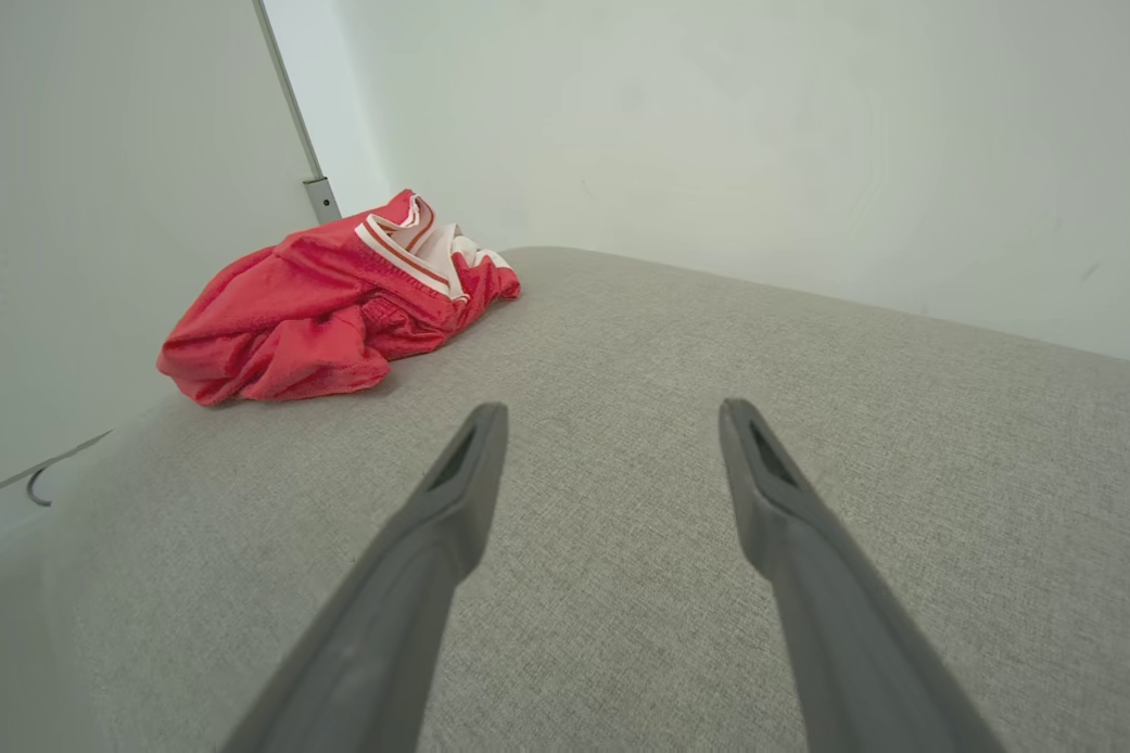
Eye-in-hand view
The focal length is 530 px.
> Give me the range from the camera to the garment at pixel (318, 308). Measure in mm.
357
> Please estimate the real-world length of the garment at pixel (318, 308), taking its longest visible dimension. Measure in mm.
238
